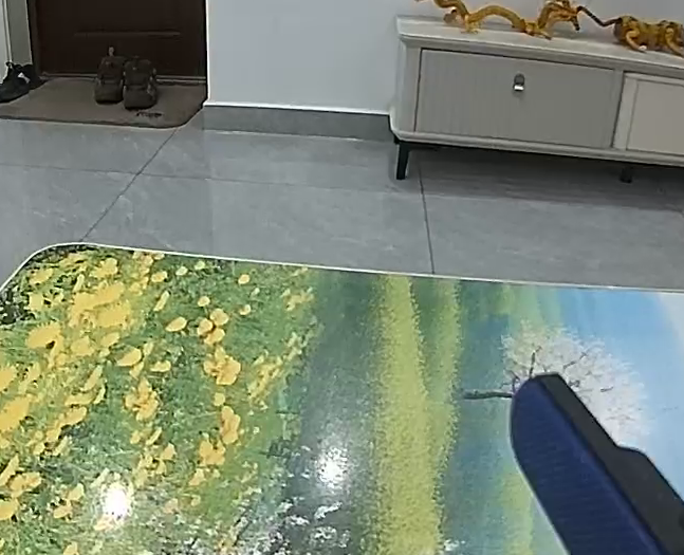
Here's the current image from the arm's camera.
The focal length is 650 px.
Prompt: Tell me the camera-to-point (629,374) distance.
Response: It's 0.40 m away.

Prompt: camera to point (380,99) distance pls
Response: About 2.02 m.

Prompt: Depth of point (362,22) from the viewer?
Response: 1.88 m or so.

